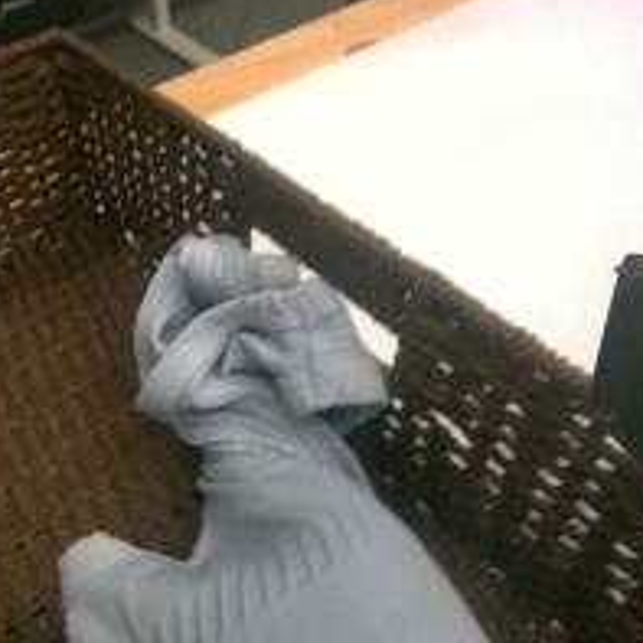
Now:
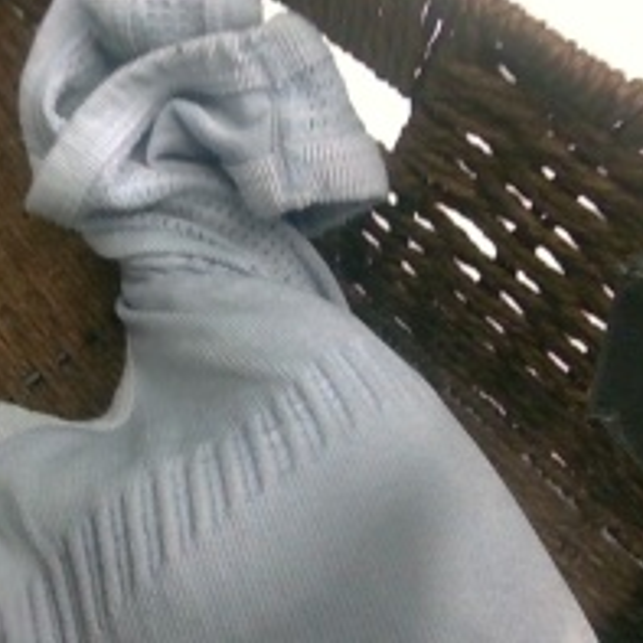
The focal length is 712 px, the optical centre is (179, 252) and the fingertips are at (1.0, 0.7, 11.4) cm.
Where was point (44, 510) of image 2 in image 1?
[143, 609]
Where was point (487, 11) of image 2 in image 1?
[430, 284]
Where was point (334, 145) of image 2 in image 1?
[346, 365]
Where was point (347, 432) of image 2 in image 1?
[346, 557]
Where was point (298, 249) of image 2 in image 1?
[332, 442]
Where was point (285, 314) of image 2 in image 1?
[313, 483]
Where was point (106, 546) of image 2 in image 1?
[182, 631]
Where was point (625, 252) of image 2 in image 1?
[542, 442]
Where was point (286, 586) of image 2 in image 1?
out of view
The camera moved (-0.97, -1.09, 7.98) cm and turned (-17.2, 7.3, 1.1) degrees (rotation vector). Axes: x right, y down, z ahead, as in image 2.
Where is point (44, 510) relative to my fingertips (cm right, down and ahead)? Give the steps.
Match in image 1: (143, 609)
Lens distortion: small
Without the rotation = (143, 609) rotated by (17.2, -7.3, -1.1) degrees = (63, 374)
Shift in y = 374 - 510 = -136 px
Pixels from centre = 374 - 252 = 122 px
Depth = (focal length * move down - pixels from centre * move ahead) / shift = (712 * (-1.09) - 122 * 7.98) / (-136) = (-776.08 - 973.56) / (-136) = -1749.64 / (-136) = 12.9 cm
Right of the camera = (x - centre x) * depth / focal length = (44 - 179) * 12.9 / 712 = -2.4 cm
Down from the camera = (y - centre y) * depth / focal length = (510 - 252) * 12.9 / 712 = 4.7 cm
From the fingertips = (right, down, depth) - fingertips = (-2.4, 4.7, 12.9) - (1.0, 0.7, 11.4) = (-3.4, 4.0, 1.5) cm
Between the fingers? no
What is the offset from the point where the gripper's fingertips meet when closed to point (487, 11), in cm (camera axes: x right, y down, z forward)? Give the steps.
Match in image 1: (430, 284)
Lens distortion: small
Without the rotation = (430, 284) rotated by (17.2, -7.3, -1.1) degrees = (336, 65)
Shift in x = 336 - 487 = -151 px
Pixels from centre = 336 - 179 = 157 px
Depth = (focal length * move right - pixels from centre * move ahead) / shift = (712 * (-0.97) - 157 * 7.98) / (-151) = (-690.64 - 1252.86) / (-151) = -1943.5 / (-151) = 12.9 cm
Right of the camera = (x - centre x) * depth / focal length = (487 - 179) * 12.9 / 712 = 5.6 cm
Down from the camera = (y - centre y) * depth / focal length = (11 - 252) * 12.9 / 712 = -4.4 cm
From the fingertips = (right, down, depth) - fingertips = (5.6, -4.4, 12.9) - (1.0, 0.7, 11.4) = (4.6, -5.1, 1.5) cm
Between the fingers? no
